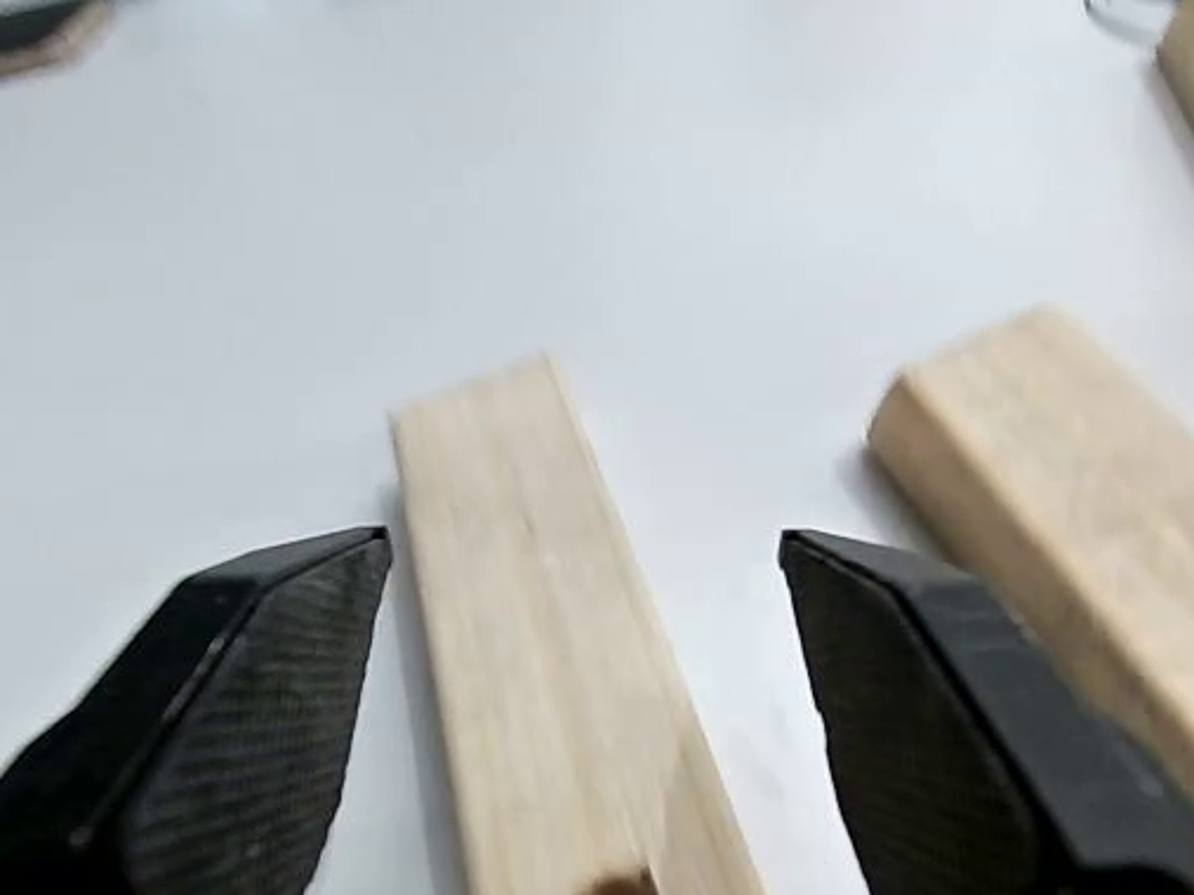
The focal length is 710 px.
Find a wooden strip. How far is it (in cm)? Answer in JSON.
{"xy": [615, 886], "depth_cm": 9.3}
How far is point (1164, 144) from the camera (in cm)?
18.2
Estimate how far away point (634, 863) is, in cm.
9.5
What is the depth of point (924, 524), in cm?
13.2
